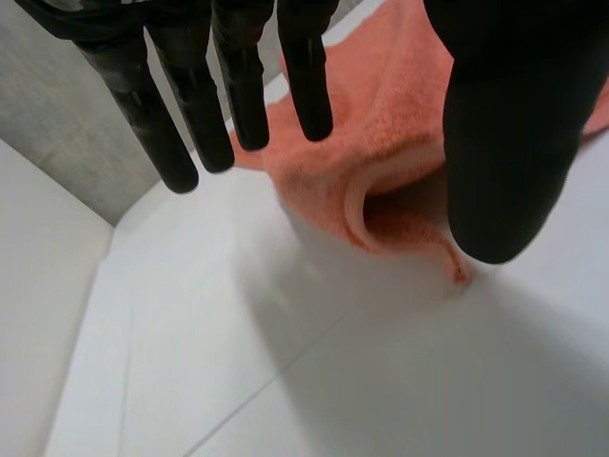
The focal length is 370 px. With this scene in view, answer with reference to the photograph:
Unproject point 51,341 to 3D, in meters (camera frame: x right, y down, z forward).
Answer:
(-0.225, 0.097, 0.329)

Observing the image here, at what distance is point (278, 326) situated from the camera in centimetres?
18.7

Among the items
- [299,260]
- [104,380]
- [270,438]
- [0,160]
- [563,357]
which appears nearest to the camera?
[563,357]

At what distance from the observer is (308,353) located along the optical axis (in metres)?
0.162

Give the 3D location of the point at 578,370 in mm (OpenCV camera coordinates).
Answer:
(75, 38, 101)

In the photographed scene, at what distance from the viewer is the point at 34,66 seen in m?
0.524

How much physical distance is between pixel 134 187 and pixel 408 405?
0.618 metres

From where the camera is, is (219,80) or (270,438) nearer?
(270,438)

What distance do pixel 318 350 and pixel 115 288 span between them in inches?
11.74

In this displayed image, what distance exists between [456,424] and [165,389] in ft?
0.533

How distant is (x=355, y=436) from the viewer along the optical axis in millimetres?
125

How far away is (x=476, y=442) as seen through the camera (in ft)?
0.341

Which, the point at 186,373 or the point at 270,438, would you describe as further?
the point at 186,373

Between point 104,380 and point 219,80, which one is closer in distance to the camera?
point 104,380

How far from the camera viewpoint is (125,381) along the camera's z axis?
0.244 metres

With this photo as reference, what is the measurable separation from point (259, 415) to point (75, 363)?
24.0cm

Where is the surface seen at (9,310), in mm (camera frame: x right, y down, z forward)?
(-255, 68, 319)

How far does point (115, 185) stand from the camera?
2.034 ft

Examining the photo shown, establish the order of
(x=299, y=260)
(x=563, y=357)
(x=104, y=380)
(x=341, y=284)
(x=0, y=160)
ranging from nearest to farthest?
(x=563, y=357), (x=341, y=284), (x=299, y=260), (x=104, y=380), (x=0, y=160)

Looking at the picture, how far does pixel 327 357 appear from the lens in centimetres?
15.5

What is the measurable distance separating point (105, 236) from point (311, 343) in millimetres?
506

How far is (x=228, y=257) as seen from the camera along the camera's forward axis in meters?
0.270

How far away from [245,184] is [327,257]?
0.587ft
